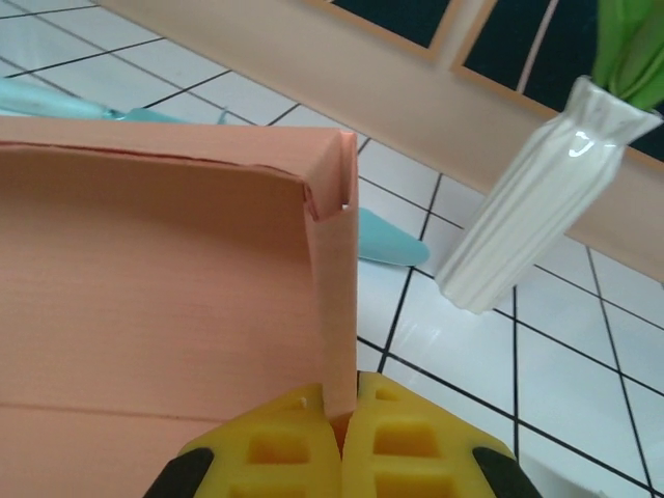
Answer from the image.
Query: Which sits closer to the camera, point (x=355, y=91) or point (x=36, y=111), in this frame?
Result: Point (x=36, y=111), I think.
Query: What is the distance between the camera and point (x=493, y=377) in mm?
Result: It's 299mm away.
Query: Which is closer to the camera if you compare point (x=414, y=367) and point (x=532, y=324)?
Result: I'd say point (x=414, y=367).
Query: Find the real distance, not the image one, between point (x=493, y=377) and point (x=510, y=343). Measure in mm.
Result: Around 44mm, point to point.
